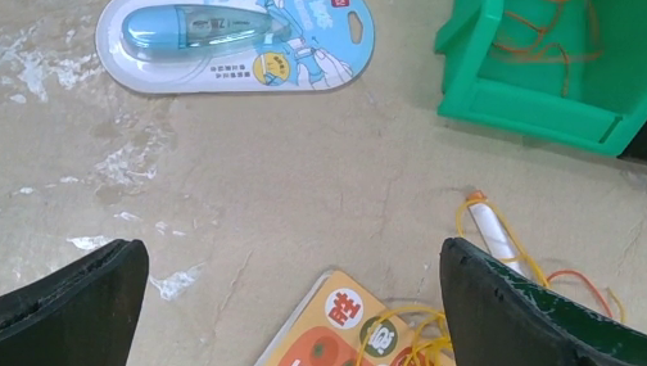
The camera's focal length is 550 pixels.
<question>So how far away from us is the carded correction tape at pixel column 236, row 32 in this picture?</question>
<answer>31.9 cm</answer>
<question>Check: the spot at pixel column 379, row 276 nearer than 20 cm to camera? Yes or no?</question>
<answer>no</answer>
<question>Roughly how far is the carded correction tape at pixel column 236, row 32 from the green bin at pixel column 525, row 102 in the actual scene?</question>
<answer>17.3 cm</answer>
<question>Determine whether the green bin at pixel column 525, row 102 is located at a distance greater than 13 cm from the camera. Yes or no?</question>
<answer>yes</answer>
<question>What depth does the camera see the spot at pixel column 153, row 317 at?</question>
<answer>30.2 cm</answer>
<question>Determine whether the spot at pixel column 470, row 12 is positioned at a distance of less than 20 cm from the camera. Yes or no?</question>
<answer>no</answer>
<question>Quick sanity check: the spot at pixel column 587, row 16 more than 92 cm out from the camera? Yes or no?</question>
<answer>no</answer>
